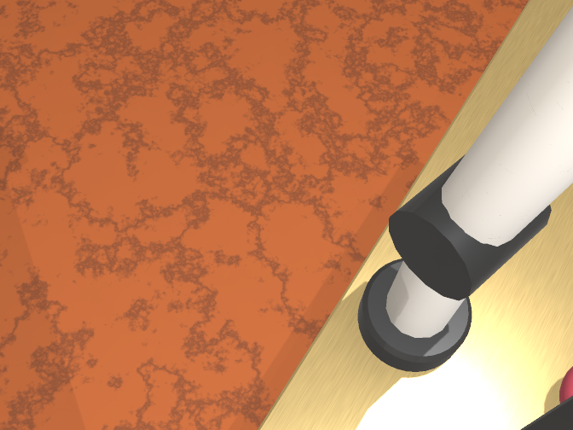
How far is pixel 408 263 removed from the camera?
51.2 centimetres

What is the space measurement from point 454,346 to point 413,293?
0.295 ft

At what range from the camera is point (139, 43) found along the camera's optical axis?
1.689m

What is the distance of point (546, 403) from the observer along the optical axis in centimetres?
64.3

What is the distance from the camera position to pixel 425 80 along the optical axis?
5.532 ft

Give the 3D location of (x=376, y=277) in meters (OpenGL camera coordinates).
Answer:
(0.074, -0.051, -0.647)

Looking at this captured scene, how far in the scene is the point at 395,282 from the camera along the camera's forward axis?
23.75 inches

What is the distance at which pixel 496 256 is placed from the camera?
0.468 meters

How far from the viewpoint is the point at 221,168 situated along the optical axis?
156.2 centimetres

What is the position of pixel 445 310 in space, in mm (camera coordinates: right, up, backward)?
(115, -70, -571)

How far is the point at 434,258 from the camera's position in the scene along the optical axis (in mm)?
479

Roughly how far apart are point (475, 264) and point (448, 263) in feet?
0.057

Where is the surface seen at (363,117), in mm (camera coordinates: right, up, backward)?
(160, 203, -1635)

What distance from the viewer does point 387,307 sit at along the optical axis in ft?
2.067
